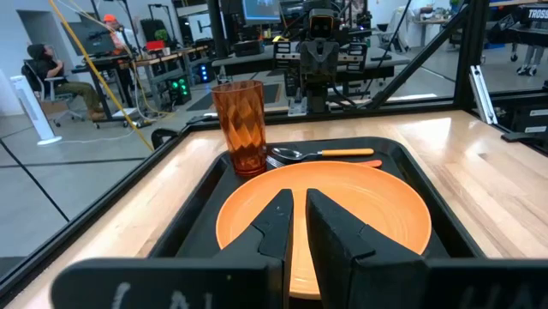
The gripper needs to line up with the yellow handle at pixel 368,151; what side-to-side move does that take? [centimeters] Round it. right 16 cm
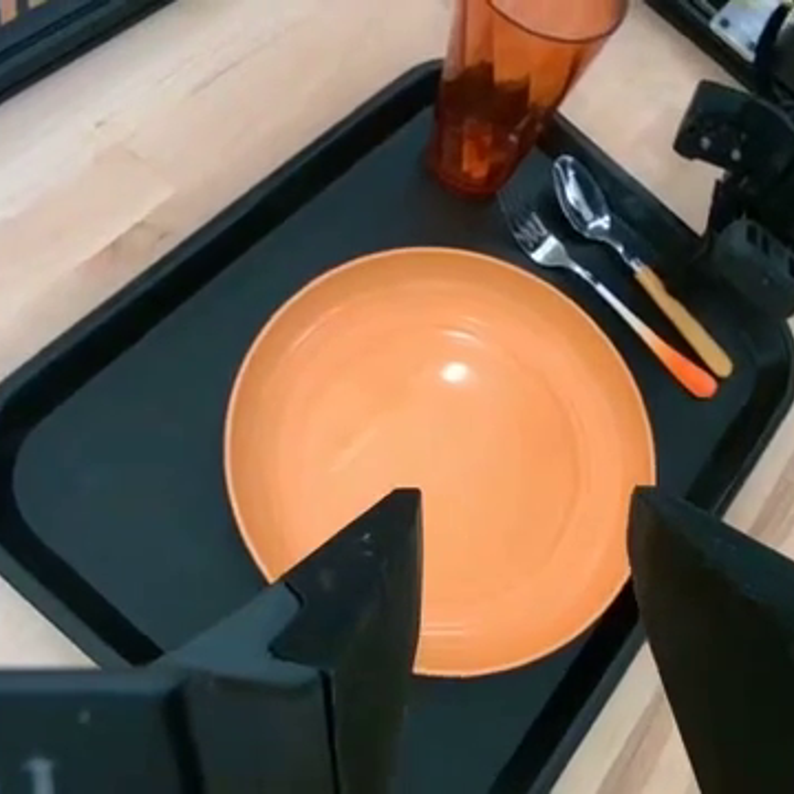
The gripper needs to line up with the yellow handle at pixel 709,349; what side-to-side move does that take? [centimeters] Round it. right 16 cm
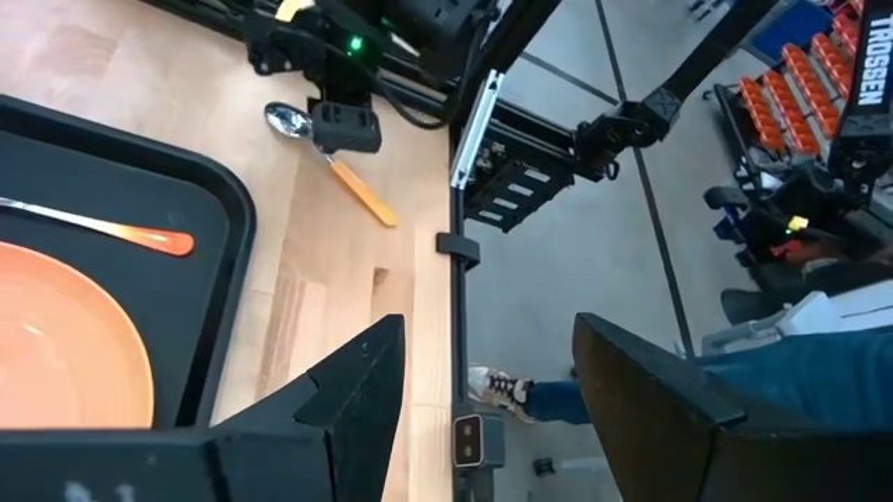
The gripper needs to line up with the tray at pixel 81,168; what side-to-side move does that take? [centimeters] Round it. left 32 cm
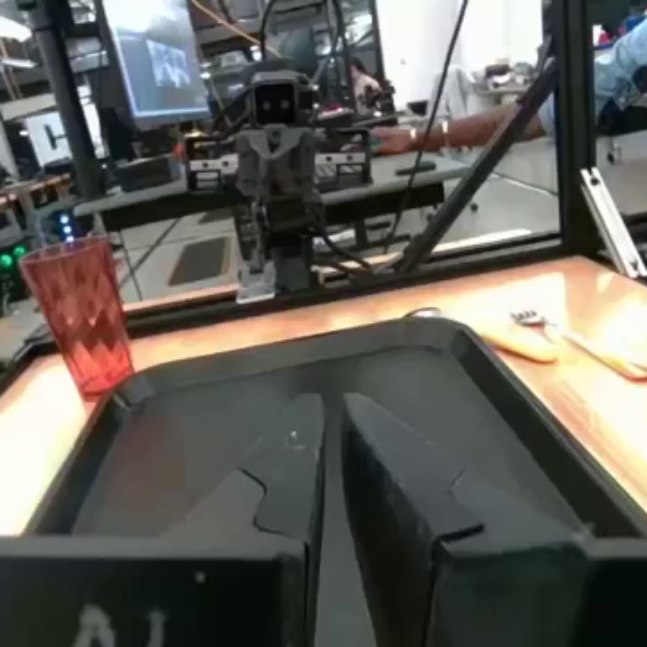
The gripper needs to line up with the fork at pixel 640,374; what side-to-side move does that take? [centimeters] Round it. right 27 cm
